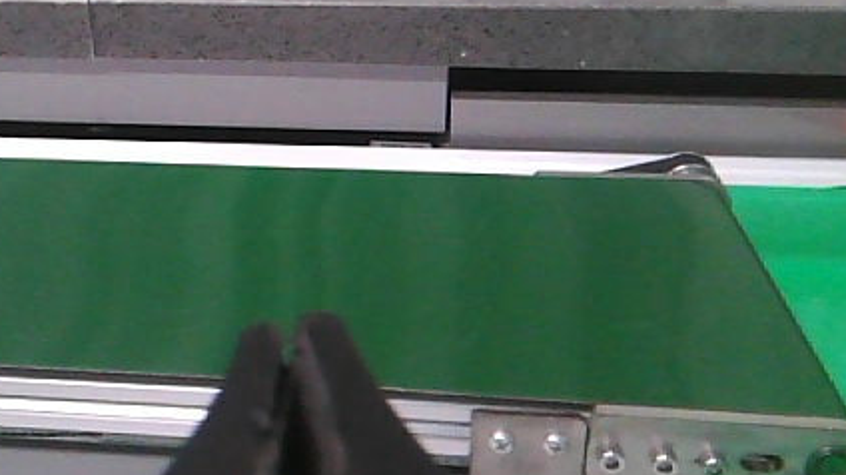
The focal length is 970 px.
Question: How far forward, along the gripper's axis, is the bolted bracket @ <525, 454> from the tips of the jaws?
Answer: approximately 14.4cm

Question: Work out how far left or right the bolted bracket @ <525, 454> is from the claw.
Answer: right: 7.1cm

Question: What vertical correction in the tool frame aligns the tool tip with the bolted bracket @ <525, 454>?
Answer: down: 12.6cm

